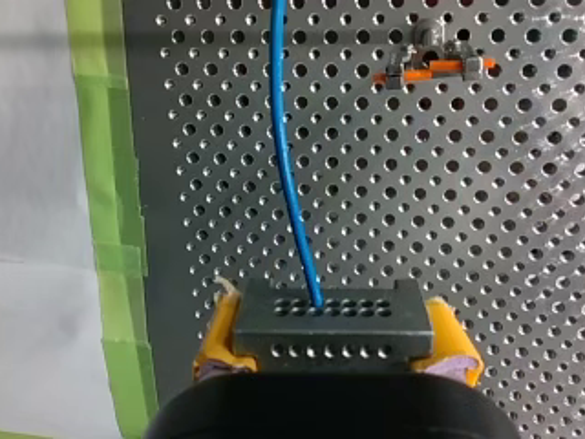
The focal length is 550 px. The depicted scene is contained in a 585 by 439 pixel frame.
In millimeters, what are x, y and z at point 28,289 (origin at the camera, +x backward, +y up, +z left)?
(-479, -60, 222)

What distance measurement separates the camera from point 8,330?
50.3 cm

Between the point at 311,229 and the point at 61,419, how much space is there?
0.326 meters

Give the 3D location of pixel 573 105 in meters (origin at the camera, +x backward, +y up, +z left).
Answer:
(-0.328, 0.069, -0.170)

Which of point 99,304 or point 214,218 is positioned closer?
point 214,218

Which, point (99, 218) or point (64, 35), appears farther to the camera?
point (99, 218)

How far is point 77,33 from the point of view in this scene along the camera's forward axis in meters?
0.380

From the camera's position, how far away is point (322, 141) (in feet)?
1.216

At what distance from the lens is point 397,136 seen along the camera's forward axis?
0.361 m

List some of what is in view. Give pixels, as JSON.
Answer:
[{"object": "black connector", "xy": [333, 333]}]

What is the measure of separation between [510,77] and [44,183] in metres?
0.342

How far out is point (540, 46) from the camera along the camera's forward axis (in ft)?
1.050

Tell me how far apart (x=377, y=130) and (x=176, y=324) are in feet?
0.754

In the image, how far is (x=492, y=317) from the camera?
39.1 cm

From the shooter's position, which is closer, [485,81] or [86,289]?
[485,81]

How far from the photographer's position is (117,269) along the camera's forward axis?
0.447 m

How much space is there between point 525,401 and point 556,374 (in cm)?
3.4

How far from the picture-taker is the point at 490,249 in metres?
0.372
